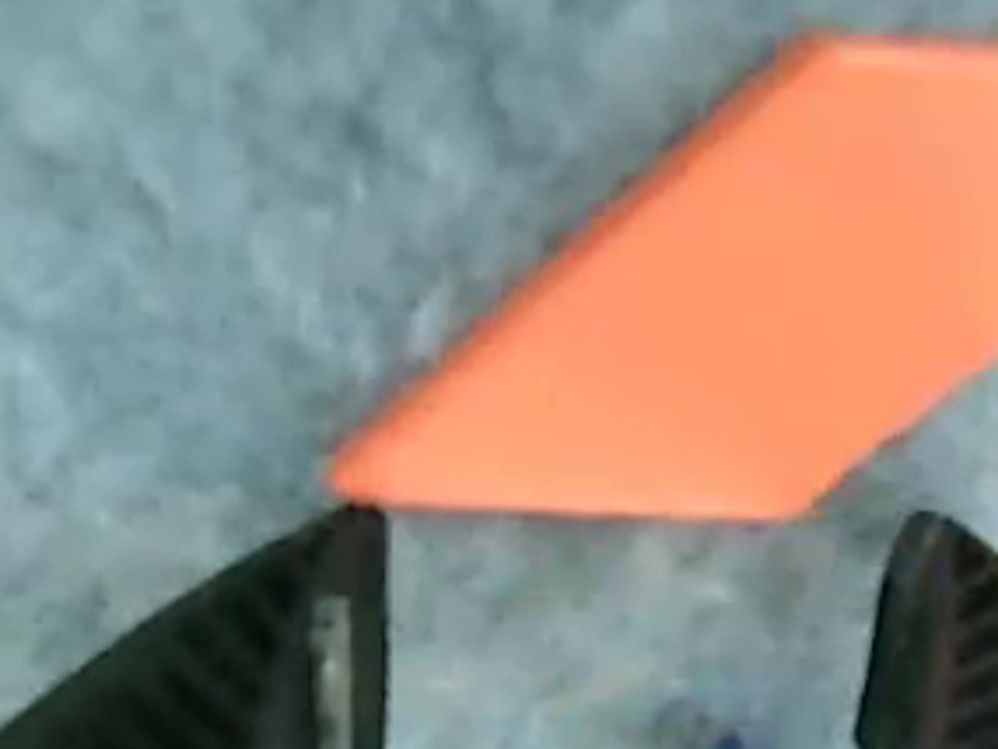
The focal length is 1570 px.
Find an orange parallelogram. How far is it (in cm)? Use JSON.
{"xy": [887, 204], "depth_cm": 10.9}
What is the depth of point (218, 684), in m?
0.101
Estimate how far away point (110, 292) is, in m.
0.117
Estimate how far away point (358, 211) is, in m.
0.115
